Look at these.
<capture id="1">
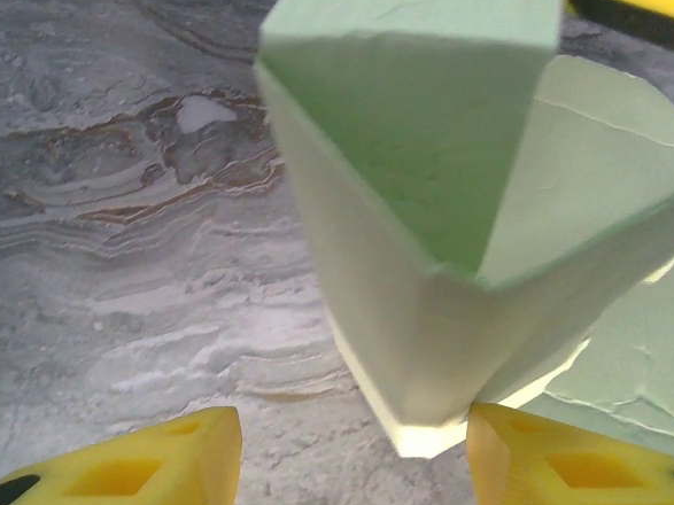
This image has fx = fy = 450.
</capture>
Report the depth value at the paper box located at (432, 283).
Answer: 53 mm
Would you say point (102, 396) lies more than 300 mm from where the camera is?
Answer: nope
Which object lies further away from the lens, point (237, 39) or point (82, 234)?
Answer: point (237, 39)
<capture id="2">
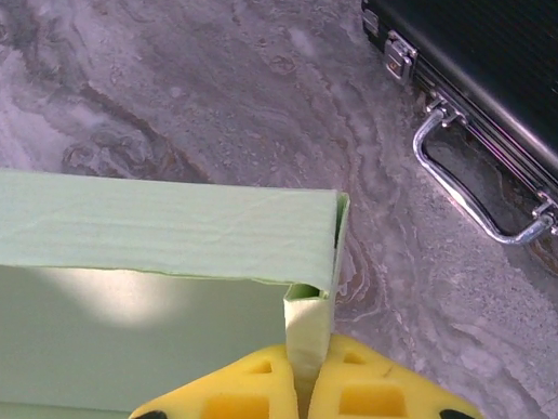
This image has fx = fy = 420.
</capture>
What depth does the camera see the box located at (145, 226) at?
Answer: 87 mm
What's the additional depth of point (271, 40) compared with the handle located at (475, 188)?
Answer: 65 mm
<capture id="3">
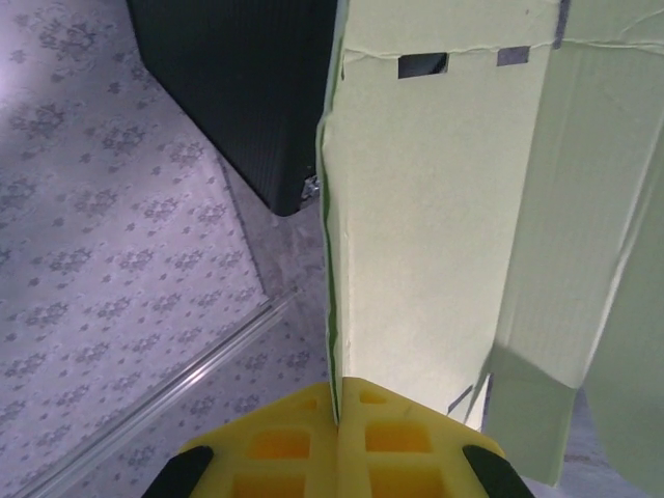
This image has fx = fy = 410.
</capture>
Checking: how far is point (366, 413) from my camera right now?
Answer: 75 mm
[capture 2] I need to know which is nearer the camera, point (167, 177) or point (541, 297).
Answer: point (541, 297)
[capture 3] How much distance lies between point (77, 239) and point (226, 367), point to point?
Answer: 423 mm
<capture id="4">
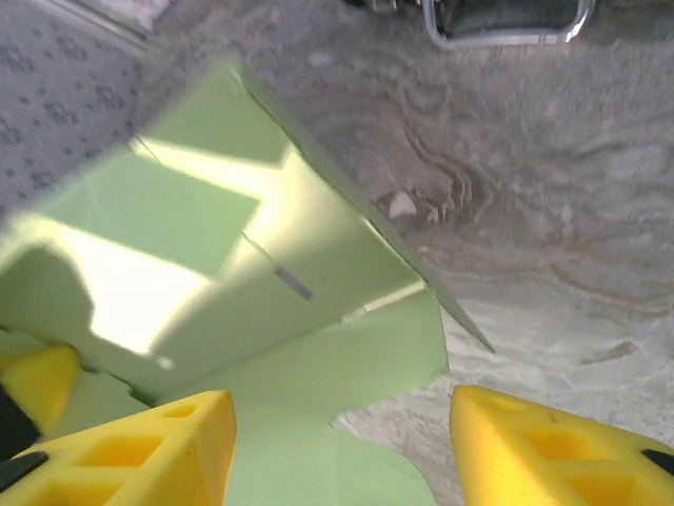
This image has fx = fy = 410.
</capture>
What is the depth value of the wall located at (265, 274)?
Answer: 151 mm
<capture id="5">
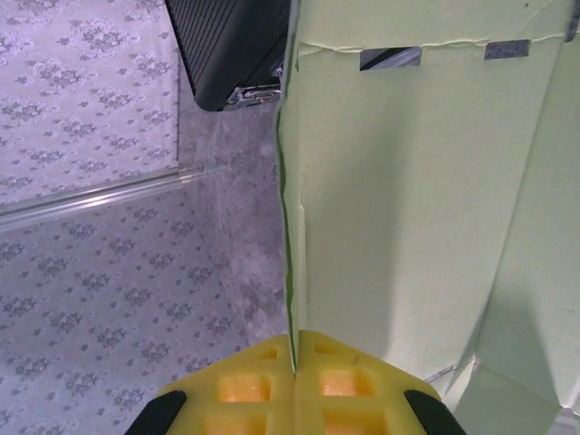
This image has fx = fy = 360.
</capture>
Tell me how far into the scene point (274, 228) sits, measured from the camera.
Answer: 395 mm
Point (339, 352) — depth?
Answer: 78 mm
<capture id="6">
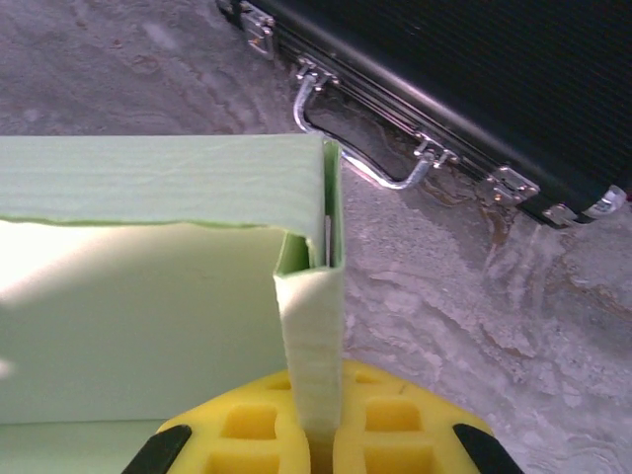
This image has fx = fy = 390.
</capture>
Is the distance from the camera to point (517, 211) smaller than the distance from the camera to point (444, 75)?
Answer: nope
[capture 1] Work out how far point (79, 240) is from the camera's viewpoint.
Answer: 145 mm
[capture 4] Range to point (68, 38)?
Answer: 667 mm
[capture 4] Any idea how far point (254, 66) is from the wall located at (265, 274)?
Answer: 372 mm
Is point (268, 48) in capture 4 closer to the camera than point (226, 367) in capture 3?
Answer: yep
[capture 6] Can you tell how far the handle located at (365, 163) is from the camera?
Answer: 269 mm
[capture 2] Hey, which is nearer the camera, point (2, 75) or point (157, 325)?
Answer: point (157, 325)
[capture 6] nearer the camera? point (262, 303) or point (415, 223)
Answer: point (262, 303)
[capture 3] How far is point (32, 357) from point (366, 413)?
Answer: 655 mm
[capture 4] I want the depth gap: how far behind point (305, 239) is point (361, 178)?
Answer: 178 mm
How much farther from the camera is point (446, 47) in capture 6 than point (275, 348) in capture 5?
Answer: 144 mm
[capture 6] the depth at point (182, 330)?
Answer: 106 mm
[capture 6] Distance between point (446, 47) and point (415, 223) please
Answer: 112 mm
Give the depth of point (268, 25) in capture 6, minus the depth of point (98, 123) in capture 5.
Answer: -361 mm
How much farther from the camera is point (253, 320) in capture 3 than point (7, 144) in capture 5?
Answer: 296 mm
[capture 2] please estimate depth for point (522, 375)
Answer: 256 mm
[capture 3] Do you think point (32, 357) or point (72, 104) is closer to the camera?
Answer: point (72, 104)
